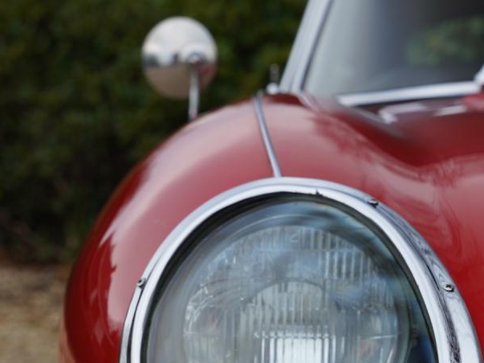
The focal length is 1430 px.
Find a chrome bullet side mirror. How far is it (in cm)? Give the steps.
Location: (180, 59)
Opposite edges: (172, 17), (189, 118)
Span in the image = √((189 - 172)² + (118 - 17)²) = 102 px
Physical span ≈ 13.3 cm
Distance = focal length · physical span / span in the image = 1430 · 13.3 / 102 = 186.5 cm
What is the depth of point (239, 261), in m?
1.139
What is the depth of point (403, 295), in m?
1.112
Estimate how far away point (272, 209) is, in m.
1.153
